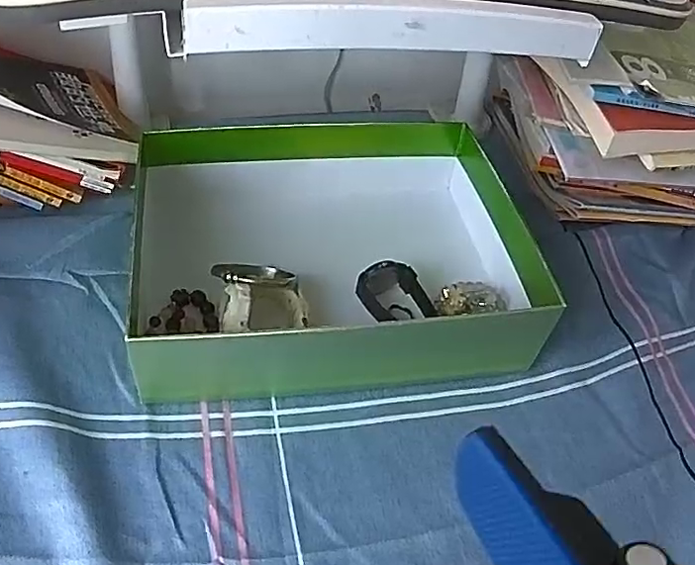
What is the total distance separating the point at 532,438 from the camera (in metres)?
0.399

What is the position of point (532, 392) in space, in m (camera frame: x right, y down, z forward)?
(0.136, 0.078, 0.425)

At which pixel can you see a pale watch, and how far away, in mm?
(257, 298), 426 mm

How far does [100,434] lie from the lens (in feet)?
1.163

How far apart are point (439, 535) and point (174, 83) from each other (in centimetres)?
49.9

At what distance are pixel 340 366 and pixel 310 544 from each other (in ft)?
0.365

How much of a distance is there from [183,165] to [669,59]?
0.436 meters

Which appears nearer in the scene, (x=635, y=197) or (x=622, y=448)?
(x=622, y=448)

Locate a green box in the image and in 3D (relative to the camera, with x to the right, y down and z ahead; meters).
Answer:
(336,361), at (-0.006, 0.048, 0.374)

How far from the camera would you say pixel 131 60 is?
0.485 m

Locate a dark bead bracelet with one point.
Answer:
(182,312)

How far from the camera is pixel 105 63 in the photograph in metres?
0.545

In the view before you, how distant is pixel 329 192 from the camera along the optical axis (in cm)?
52.3

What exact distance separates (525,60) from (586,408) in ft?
1.049

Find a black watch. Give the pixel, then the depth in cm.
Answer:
(394,292), 46.4 cm

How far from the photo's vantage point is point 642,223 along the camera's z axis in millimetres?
547

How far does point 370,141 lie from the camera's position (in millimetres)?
504

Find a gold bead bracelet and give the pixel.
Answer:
(473, 298)

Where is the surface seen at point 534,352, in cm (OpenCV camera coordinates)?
(13.4, 4.9, 41.8)

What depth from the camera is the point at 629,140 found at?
445 millimetres

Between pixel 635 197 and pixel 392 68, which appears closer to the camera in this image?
pixel 635 197

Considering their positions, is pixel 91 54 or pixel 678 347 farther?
pixel 91 54
